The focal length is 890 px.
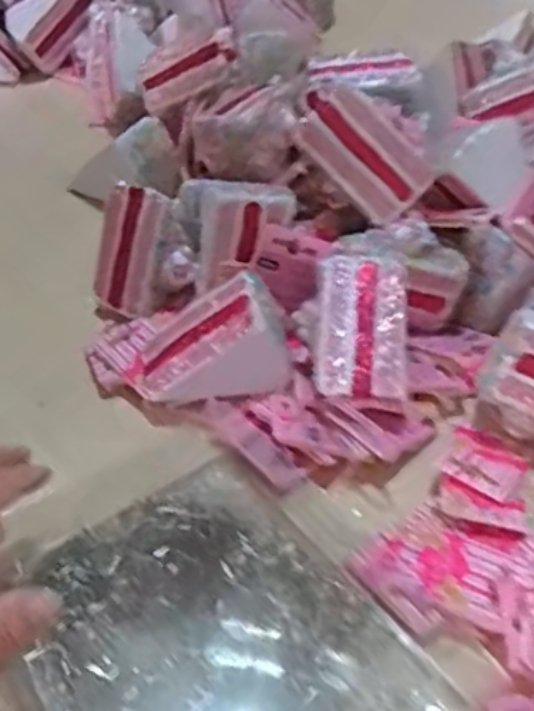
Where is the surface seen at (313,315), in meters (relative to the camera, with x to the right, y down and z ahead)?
(0.029, -0.025, 0.547)

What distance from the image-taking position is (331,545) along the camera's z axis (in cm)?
48.6

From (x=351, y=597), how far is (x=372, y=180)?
0.271 meters

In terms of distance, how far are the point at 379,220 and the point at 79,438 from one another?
1.282 ft

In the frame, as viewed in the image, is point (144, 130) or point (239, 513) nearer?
point (239, 513)

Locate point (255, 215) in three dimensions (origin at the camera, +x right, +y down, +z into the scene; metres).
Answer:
(-0.008, -0.090, 0.572)

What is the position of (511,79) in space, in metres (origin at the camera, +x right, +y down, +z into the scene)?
(0.200, -0.226, 0.736)

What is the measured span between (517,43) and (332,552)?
0.534m

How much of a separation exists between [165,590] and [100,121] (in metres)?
0.505

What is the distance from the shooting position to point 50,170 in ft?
2.627

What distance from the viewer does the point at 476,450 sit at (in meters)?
0.523

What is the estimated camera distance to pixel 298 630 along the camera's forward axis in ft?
1.473

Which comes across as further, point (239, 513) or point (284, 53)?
point (284, 53)

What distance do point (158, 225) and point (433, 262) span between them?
0.182m

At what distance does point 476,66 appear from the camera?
0.747m

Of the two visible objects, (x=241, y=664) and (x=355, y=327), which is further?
(x=355, y=327)

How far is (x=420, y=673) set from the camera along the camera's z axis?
438 mm

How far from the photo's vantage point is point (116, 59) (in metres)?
0.815

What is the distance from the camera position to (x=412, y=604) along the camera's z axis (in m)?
0.458

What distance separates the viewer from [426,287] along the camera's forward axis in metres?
0.591

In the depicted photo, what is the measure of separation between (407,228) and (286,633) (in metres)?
0.265

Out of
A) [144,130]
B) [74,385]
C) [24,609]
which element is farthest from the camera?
[74,385]

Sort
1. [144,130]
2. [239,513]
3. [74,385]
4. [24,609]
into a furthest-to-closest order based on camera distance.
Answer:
[74,385] → [144,130] → [239,513] → [24,609]
